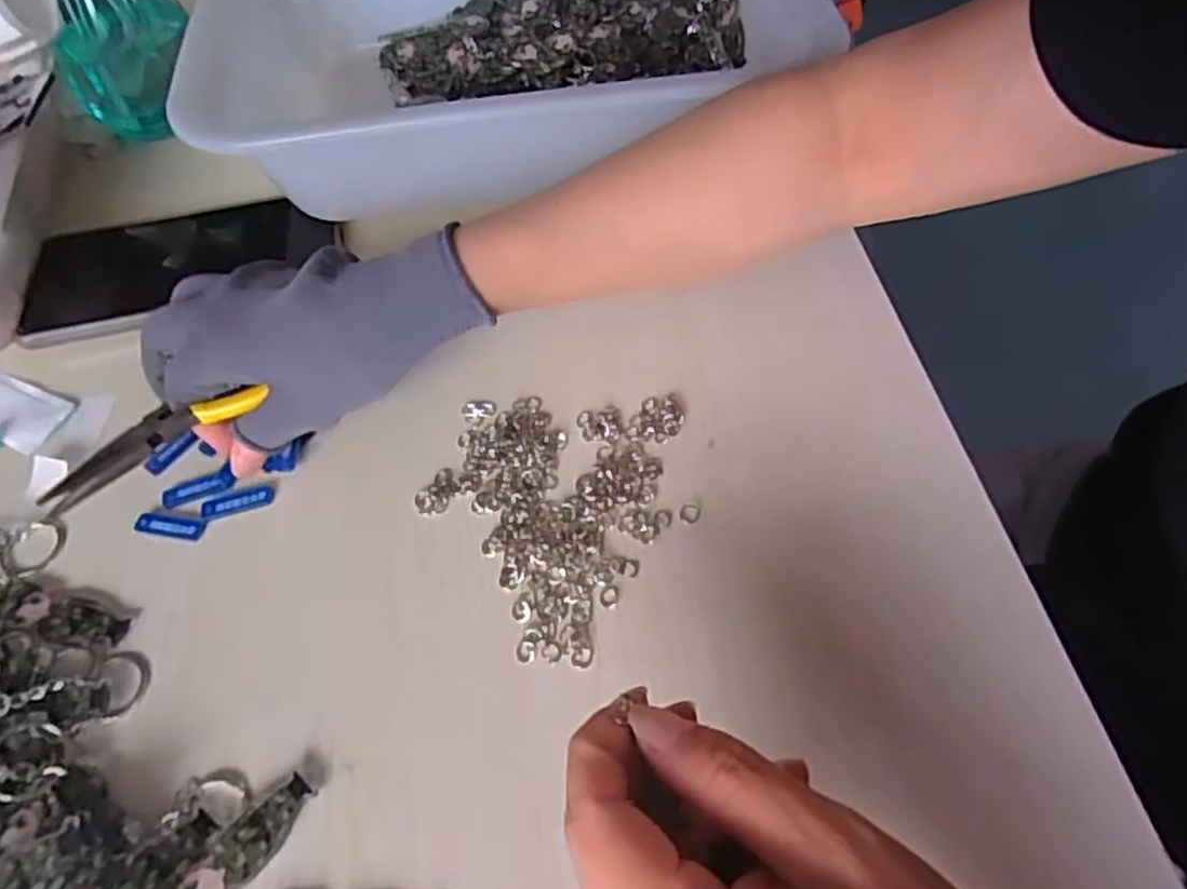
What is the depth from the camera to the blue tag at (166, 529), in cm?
33.1
